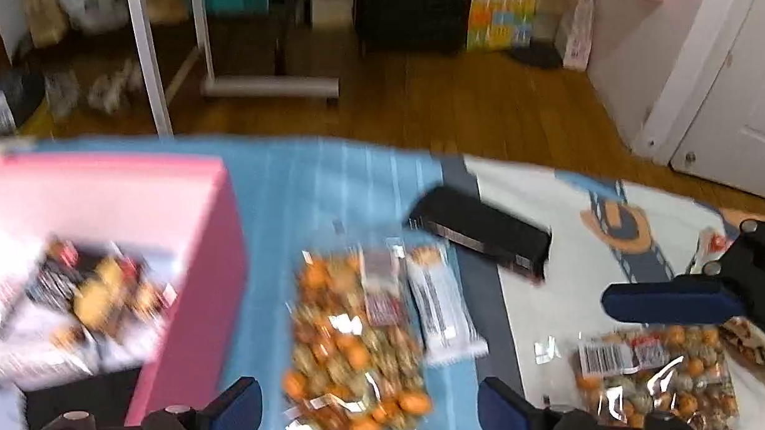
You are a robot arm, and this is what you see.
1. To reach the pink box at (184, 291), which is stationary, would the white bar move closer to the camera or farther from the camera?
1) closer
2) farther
1
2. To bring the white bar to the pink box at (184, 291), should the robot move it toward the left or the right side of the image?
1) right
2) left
2
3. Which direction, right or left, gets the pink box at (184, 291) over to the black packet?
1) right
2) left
1
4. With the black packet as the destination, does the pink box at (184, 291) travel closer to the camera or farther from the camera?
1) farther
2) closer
1
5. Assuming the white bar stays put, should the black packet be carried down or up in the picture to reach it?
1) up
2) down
2
